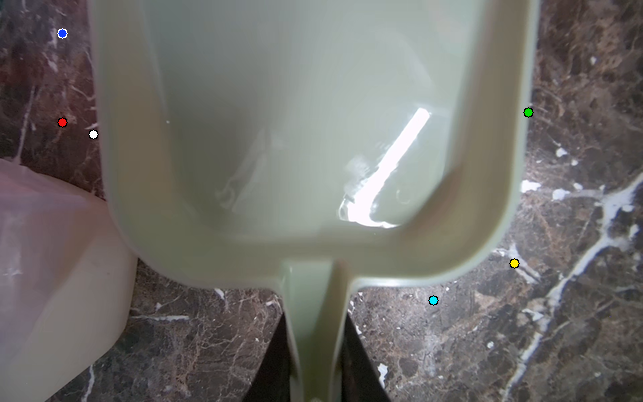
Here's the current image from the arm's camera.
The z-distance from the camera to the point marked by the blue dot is 24.9 centimetres.
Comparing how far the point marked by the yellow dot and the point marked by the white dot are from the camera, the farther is the point marked by the white dot.
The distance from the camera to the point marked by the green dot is 15.9 centimetres.
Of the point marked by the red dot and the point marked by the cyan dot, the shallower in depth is the point marked by the cyan dot.
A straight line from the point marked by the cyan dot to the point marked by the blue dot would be 45.8 centimetres long.
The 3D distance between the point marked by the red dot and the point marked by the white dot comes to 4.8 centimetres.
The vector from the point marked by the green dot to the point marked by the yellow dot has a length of 10.4 centimetres.
